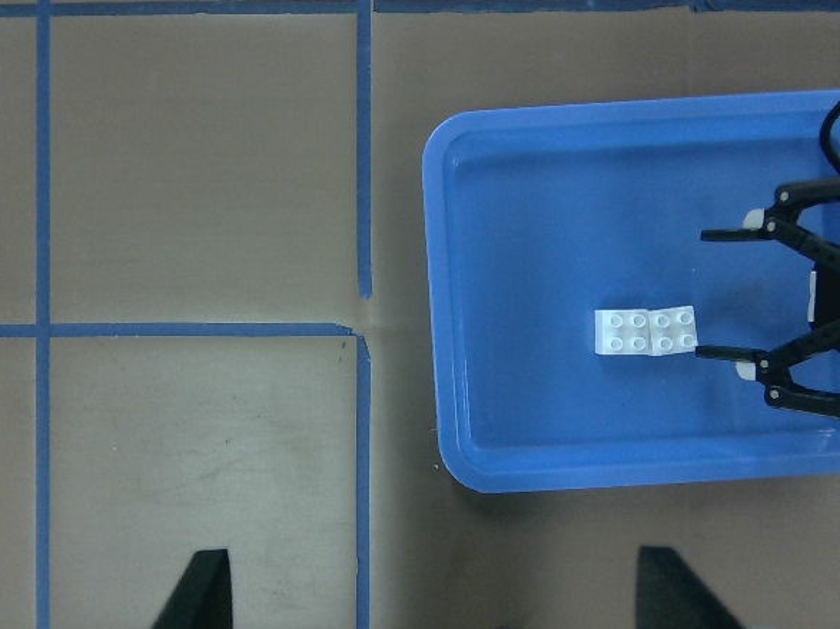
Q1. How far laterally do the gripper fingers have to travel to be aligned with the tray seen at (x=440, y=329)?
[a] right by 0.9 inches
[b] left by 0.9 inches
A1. a

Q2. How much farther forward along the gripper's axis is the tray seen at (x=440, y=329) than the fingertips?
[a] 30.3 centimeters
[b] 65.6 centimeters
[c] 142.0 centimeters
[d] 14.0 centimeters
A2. a

